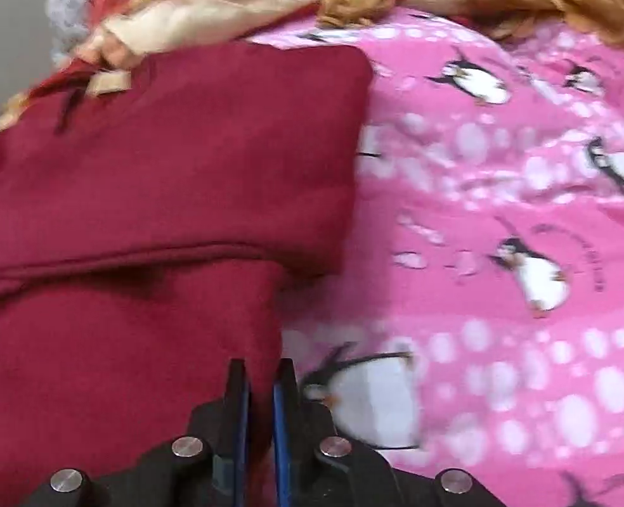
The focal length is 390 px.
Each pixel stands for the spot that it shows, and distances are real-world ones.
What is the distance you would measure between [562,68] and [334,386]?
392 millimetres

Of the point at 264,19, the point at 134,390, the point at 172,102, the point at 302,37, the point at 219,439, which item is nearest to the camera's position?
the point at 219,439

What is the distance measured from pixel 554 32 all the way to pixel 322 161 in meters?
0.36

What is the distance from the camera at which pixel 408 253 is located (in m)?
0.17

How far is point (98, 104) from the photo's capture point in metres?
0.29

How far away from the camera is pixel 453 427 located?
0.461 feet

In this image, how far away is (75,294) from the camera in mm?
197

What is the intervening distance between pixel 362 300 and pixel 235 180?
0.08 meters

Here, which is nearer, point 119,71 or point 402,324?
point 402,324

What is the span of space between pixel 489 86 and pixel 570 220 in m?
0.10

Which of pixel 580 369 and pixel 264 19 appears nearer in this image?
pixel 580 369

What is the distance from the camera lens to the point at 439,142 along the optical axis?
219 millimetres

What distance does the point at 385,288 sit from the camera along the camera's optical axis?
0.556 ft

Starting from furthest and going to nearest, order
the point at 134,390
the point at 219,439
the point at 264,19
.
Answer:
the point at 264,19 > the point at 134,390 > the point at 219,439

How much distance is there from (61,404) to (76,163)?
0.16 meters

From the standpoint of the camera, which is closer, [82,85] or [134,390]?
[134,390]

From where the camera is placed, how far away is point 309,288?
17.8 centimetres

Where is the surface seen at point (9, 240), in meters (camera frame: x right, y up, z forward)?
(-0.217, 0.012, 0.220)

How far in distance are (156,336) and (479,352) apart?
147 mm

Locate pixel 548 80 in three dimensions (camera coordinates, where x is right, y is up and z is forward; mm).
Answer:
(246, 176, 317)

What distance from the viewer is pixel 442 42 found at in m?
0.24

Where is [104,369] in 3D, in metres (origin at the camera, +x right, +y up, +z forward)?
(-0.101, -0.057, 0.165)

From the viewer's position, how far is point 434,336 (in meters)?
0.16
